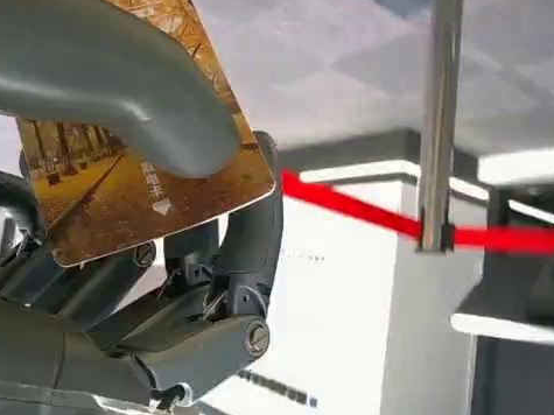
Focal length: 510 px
Q: Can you tell how far the surface at (393, 140) is from the camera? Round it.
A: around 10 feet
Q: how much deeper in the frame is the surface at (332, 254) than the surface at (413, 229)
Round it.
A: around 7 feet
Q: Estimate the distance between the camera and the surface at (426, 408). Round it.
A: around 10 feet
Q: At what distance from the camera does the surface at (377, 60) appear? Round it.
A: around 7 feet
